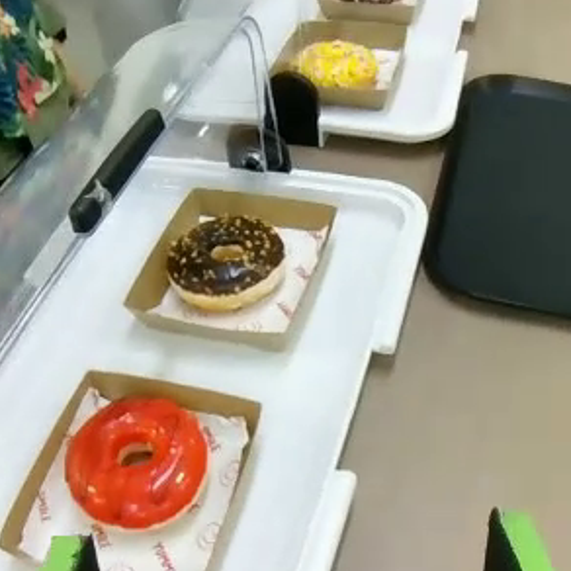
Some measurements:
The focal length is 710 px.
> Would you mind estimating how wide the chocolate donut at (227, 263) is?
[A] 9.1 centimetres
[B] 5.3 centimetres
A
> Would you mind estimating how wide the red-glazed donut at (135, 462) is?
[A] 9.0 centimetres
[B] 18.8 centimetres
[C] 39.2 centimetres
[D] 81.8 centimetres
A
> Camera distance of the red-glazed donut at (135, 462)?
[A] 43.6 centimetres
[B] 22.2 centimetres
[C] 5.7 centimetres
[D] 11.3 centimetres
A
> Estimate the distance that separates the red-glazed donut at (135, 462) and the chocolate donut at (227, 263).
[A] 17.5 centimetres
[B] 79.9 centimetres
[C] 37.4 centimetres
A
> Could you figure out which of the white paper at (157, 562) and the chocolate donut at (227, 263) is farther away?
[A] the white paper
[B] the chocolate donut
B
